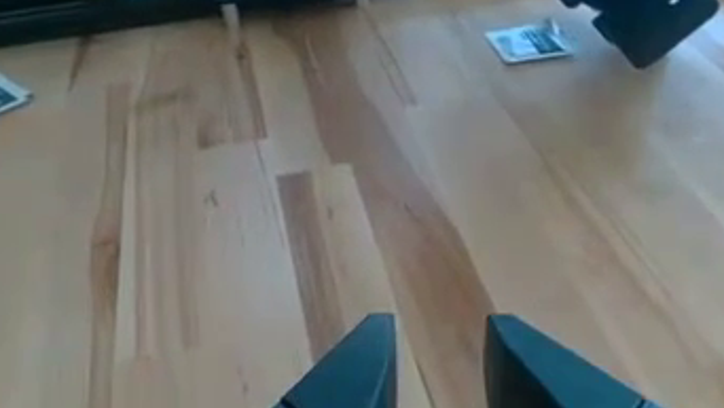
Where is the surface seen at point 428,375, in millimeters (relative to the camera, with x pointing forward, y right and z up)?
(295, 29, -74)

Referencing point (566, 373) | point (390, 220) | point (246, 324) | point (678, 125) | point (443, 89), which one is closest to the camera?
point (566, 373)

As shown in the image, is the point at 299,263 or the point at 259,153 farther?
the point at 259,153

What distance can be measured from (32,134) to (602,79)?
14.86 inches

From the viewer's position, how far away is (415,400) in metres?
0.286

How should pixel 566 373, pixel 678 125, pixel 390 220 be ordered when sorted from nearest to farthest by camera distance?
pixel 566 373, pixel 390 220, pixel 678 125

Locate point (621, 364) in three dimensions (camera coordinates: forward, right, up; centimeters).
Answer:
(29.1, 11.3, -7.0)

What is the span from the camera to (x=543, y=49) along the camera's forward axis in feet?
1.617

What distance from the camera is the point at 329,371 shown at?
83 millimetres

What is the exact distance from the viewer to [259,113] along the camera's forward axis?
0.454m

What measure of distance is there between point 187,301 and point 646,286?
0.221m

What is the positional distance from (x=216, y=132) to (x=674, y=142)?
0.923 ft

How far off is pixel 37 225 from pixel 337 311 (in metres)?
0.182

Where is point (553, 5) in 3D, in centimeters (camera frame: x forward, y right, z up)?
(54.6, 15.3, 15.9)

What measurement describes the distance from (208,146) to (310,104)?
74mm

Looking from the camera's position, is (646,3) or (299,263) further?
(646,3)

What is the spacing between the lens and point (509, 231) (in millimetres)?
357

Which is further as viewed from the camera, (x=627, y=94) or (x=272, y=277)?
(x=627, y=94)

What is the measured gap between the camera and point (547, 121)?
429 mm

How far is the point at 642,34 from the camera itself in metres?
0.439

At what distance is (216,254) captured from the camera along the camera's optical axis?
35.8 cm

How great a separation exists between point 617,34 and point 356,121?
18.4cm

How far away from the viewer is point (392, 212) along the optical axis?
1.229ft
